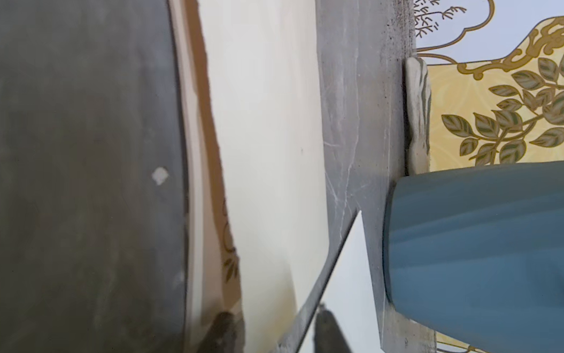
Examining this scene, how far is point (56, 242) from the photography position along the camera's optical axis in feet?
0.221

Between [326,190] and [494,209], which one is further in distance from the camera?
[494,209]

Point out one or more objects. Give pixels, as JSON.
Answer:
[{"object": "letter paper", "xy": [255, 52]}]

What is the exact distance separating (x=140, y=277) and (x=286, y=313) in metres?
0.081

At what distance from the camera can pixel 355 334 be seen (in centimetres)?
24.2

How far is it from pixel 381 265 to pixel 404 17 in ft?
0.880

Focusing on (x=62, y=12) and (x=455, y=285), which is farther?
(x=455, y=285)

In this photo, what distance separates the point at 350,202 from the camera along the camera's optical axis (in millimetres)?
235

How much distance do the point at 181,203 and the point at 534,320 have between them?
0.804 ft

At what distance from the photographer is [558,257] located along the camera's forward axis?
0.226m

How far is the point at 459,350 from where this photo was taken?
61.9 cm

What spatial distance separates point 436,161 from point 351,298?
37.8 cm

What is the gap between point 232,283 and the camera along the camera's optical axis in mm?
118

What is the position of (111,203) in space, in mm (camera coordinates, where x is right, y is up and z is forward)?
(-37, -5, 77)

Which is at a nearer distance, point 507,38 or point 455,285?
point 455,285

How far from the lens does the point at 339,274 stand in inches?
8.46

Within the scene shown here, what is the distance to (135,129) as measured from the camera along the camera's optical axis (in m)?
0.082

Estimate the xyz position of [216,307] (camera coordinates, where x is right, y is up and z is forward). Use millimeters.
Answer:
(-20, -35, 111)
